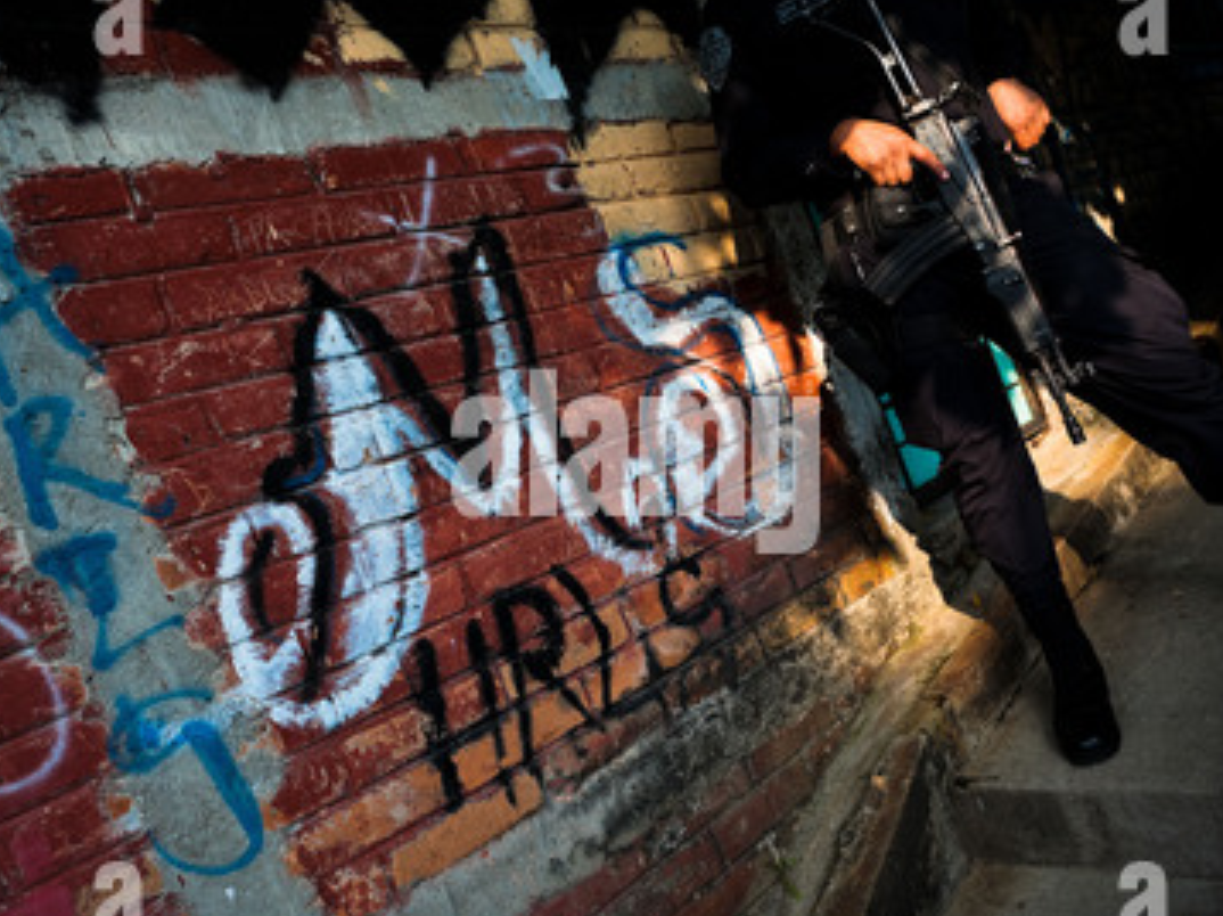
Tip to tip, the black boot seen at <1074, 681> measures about 26 centimetres.
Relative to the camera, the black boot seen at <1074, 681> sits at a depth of 162 centimetres.
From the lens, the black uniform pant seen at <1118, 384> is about 171 centimetres away.
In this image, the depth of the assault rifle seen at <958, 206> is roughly 167 centimetres.
